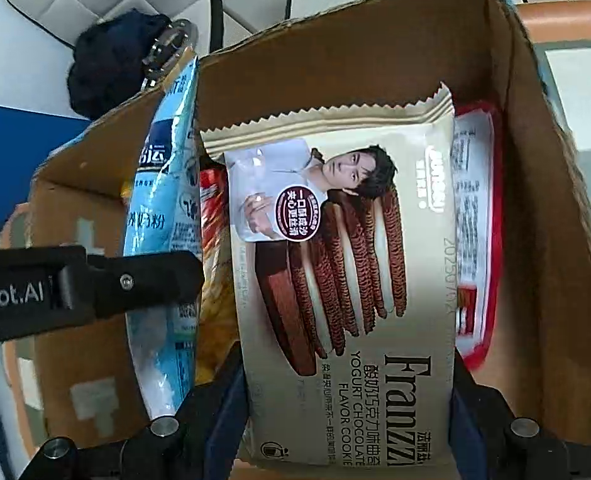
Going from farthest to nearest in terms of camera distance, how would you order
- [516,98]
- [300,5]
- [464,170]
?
[300,5]
[464,170]
[516,98]

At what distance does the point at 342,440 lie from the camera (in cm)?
9.4

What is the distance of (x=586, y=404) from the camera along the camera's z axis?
10.2 cm

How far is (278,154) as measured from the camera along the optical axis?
0.10 m

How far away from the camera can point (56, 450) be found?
6.6 cm

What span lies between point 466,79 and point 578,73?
3.52 inches

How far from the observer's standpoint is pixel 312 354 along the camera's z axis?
95mm

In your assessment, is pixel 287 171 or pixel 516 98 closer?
pixel 287 171

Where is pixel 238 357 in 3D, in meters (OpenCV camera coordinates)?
(-0.017, 0.033, 0.105)

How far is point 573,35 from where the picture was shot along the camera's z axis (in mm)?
186

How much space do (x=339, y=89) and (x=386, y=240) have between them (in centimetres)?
14.1

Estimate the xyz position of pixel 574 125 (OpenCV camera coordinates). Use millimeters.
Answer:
(172, -74, 188)

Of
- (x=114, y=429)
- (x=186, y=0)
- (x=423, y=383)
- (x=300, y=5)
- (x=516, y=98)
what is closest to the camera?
(x=423, y=383)

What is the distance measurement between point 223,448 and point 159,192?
9.8 cm

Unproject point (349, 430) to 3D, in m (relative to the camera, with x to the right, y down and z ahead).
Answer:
(0.013, 0.051, 0.093)

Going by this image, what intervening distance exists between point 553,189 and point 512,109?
56 mm

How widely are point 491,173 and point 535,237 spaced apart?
0.04 meters

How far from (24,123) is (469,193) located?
2.863ft

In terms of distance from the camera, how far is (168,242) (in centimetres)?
14.8

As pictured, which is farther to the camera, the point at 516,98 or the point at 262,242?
the point at 516,98

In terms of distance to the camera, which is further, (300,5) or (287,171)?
(300,5)

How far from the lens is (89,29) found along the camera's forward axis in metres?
0.80

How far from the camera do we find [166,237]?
14.7 cm
